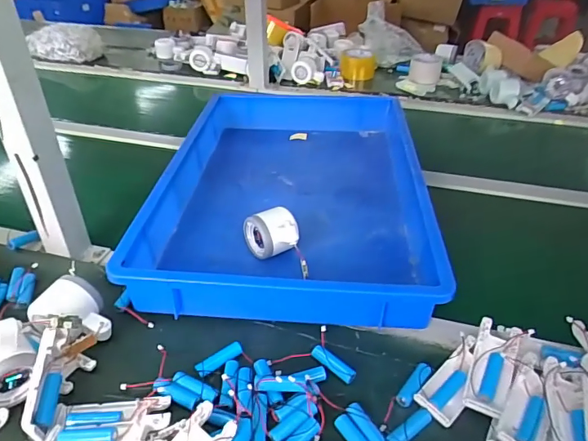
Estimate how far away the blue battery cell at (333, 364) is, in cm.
47.8
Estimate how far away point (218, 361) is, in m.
0.473
